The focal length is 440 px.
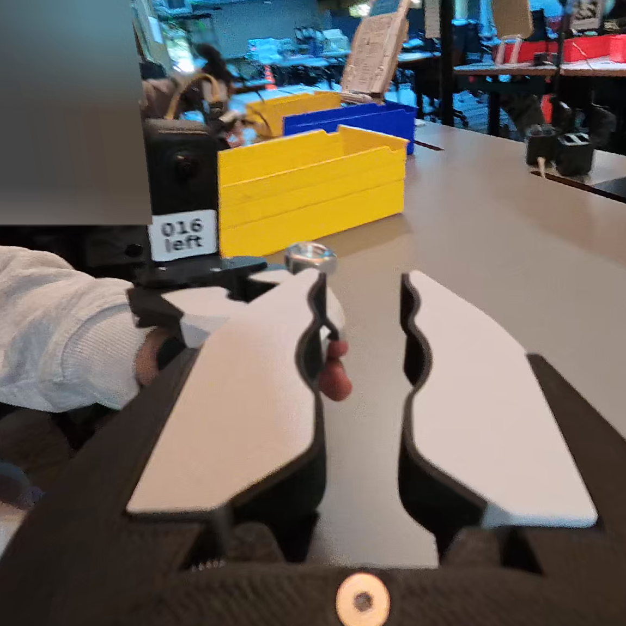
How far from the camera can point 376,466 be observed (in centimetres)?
27.3

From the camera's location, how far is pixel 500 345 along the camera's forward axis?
9.3 cm

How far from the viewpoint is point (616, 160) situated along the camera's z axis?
0.680 metres

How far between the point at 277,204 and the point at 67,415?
316 mm

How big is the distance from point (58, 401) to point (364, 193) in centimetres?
41.5

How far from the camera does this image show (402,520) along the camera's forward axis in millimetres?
240

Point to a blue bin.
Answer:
[352,116]

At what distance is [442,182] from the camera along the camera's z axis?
0.734 meters

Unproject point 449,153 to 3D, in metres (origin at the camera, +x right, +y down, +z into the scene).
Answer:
(0.302, -0.348, 0.912)

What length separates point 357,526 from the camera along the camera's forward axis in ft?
0.797

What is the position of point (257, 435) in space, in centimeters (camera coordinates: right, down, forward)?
(-0.9, 2.1, 7.8)

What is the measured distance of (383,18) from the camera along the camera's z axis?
4.006 ft

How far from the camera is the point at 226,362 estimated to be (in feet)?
0.310

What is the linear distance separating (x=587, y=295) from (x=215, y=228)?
33.0cm

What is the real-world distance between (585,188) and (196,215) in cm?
60.4
